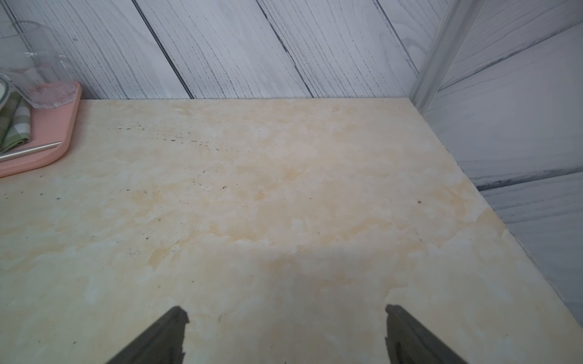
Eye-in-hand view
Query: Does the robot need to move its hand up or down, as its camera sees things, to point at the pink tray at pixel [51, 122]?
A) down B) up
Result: B
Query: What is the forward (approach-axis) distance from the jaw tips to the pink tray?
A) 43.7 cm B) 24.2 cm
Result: B
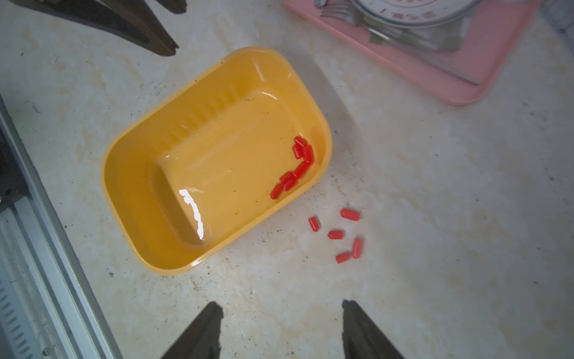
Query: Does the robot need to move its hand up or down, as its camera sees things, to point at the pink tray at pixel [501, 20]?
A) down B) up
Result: B
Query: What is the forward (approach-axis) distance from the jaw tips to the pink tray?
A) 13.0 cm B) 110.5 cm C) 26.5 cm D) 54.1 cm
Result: C
